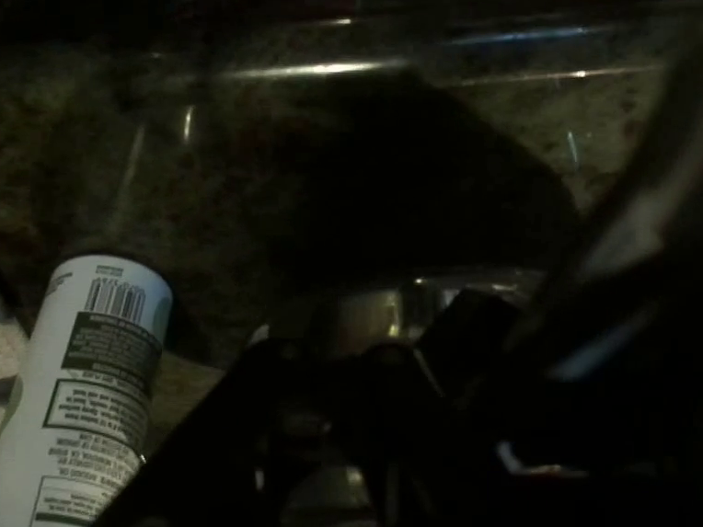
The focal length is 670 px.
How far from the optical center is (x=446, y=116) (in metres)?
0.232

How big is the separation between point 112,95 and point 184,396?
21.5 centimetres

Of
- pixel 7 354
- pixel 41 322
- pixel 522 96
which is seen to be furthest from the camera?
pixel 7 354

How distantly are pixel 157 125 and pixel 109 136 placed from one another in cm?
1.8

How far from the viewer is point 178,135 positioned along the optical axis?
23.8 centimetres

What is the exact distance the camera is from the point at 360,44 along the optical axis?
219 millimetres

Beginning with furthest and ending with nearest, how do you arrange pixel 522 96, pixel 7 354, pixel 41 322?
pixel 7 354, pixel 41 322, pixel 522 96

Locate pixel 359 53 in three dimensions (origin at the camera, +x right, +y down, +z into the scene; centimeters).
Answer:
(0.3, -6.8, 21.9)

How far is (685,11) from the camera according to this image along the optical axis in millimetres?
212

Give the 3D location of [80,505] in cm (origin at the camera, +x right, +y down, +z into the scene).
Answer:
(-9.2, 8.2, 23.0)

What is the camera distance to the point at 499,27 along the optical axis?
0.213 metres

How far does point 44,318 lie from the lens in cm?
27.4

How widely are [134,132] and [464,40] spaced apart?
117 millimetres

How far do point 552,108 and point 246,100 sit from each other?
104 millimetres

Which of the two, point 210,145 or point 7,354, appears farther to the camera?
point 7,354

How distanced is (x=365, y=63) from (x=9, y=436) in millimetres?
180

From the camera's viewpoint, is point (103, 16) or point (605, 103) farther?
point (103, 16)

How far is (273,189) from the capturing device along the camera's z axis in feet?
0.851

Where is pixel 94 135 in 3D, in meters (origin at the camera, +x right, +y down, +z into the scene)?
(-0.090, -0.045, 0.238)

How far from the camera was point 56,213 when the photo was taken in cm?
26.9

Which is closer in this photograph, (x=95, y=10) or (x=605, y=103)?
(x=605, y=103)

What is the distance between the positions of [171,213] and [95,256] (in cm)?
4.3

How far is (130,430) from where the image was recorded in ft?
0.843
